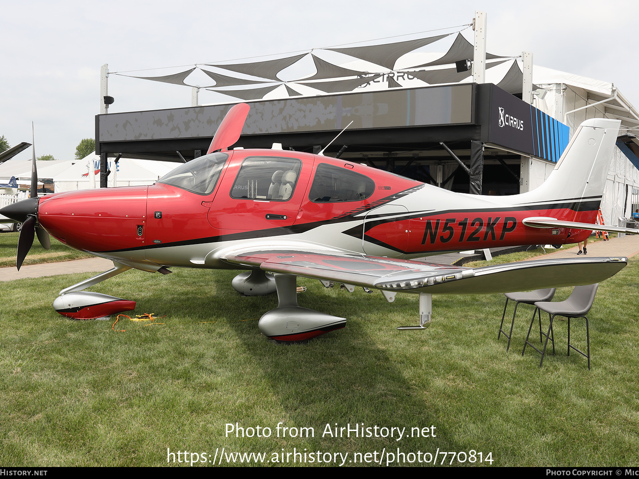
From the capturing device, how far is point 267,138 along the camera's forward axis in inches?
527

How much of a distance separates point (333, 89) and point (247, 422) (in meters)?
18.2

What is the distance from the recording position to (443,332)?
5.37m

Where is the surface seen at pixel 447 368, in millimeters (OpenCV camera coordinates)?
(1349, 1358, 4157)

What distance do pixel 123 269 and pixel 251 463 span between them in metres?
4.16

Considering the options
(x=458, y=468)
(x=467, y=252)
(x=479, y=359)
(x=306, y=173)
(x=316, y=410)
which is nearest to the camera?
(x=458, y=468)

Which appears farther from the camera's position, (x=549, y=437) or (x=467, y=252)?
(x=467, y=252)

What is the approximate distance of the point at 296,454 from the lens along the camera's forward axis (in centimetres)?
277

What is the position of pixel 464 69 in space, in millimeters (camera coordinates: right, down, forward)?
(4320, -5046, 11731)

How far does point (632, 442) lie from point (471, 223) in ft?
11.1

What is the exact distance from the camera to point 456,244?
5869 mm

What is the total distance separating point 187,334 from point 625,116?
95.6ft

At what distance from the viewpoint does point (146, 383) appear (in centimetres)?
370

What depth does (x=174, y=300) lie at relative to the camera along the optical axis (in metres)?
6.89

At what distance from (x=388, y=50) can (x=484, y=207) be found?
9.11 m

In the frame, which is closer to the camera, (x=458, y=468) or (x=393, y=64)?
(x=458, y=468)

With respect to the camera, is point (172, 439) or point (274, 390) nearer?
point (172, 439)

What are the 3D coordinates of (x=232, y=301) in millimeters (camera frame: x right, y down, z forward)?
(-1487, 1063, 6859)

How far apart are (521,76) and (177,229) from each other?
16.3 metres

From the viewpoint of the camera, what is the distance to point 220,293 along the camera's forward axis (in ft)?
24.4

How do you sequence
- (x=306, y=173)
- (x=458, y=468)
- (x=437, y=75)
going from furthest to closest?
(x=437, y=75), (x=306, y=173), (x=458, y=468)

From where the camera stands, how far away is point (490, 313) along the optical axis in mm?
6284

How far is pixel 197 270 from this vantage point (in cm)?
999
